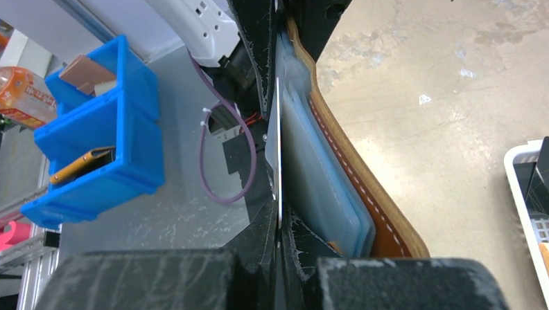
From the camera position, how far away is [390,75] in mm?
470

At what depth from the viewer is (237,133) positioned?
53.1cm

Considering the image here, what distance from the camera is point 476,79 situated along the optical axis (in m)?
0.42

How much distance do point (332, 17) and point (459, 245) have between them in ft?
1.10

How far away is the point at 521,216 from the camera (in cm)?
29.9

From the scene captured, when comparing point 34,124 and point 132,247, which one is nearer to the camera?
point 132,247

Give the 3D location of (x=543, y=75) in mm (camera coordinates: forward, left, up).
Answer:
(384, -357, 105)

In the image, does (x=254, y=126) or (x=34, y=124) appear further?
(x=34, y=124)

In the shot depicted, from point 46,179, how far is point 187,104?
379 mm

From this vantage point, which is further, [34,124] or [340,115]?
[34,124]

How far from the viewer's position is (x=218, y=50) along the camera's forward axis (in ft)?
1.28

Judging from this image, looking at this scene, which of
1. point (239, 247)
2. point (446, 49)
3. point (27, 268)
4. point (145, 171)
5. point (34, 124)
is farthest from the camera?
point (34, 124)

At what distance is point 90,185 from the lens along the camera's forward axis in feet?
1.57

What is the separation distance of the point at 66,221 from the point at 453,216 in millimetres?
645

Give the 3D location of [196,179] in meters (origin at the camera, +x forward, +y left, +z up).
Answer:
(0.525, 0.135, -0.043)

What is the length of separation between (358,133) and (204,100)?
31.0 cm

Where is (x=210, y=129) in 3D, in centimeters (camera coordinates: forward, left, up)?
(55.9, 11.8, 4.7)

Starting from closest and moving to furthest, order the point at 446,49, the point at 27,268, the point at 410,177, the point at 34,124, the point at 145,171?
1. the point at 410,177
2. the point at 446,49
3. the point at 145,171
4. the point at 27,268
5. the point at 34,124

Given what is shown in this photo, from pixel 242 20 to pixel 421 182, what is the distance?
1.143ft

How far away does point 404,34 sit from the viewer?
49.2 centimetres

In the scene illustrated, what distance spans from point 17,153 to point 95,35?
2349 millimetres

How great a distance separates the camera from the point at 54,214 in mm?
525

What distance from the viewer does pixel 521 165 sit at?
1.066 feet
